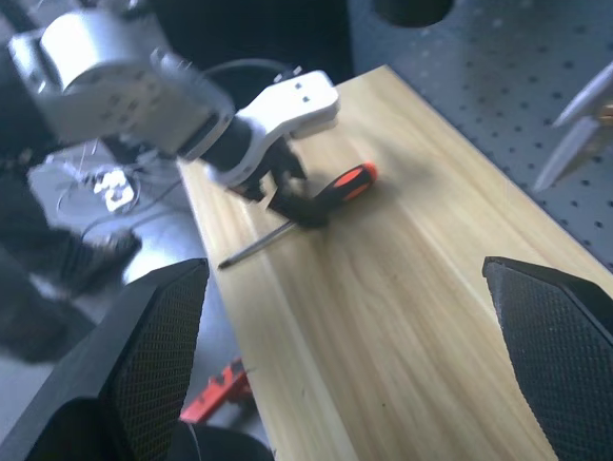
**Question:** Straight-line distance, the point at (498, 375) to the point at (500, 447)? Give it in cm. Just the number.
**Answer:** 4.7

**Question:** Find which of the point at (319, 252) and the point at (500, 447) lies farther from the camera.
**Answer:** point at (319, 252)

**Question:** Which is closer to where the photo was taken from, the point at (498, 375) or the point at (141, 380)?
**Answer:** point at (141, 380)

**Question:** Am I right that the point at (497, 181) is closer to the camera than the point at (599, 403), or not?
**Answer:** no

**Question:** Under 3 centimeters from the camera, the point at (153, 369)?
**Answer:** no

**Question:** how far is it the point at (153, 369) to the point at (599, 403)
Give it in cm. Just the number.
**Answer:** 7.3

